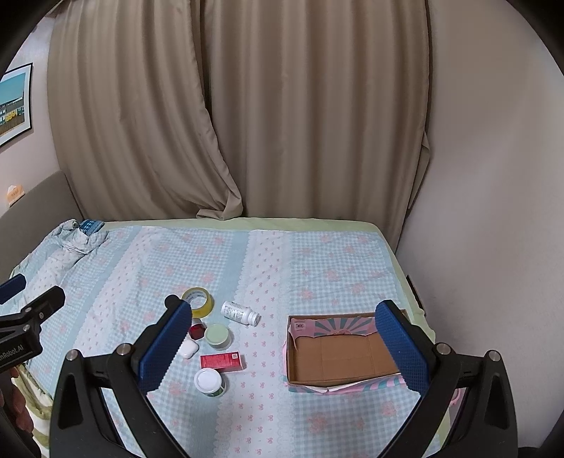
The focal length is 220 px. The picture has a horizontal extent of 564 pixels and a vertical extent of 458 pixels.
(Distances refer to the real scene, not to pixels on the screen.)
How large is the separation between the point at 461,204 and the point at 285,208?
0.787m

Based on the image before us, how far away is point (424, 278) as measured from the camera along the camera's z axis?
31.05 inches

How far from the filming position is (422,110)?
0.594m

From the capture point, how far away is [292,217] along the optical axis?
1014 mm

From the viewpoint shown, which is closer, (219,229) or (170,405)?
(170,405)

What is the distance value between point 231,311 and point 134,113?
97.4 cm

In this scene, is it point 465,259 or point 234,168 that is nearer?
point 465,259

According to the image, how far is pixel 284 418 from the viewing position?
0.369 meters

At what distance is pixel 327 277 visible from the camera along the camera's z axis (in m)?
0.712

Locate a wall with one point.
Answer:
[494,211]

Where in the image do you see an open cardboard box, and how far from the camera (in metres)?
(340,352), 0.499 metres

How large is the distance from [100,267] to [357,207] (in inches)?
51.18

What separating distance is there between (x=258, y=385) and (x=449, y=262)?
757mm

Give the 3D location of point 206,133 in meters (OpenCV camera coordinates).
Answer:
(-0.293, -0.417, 0.730)

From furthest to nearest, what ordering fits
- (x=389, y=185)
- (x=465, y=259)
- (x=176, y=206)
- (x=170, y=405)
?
(x=176, y=206)
(x=389, y=185)
(x=465, y=259)
(x=170, y=405)

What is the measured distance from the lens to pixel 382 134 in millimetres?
753

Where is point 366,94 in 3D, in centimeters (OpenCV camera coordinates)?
(33.4, -58.1, 66.2)

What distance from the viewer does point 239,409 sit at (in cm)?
38.5

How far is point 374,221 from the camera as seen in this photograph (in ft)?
3.428
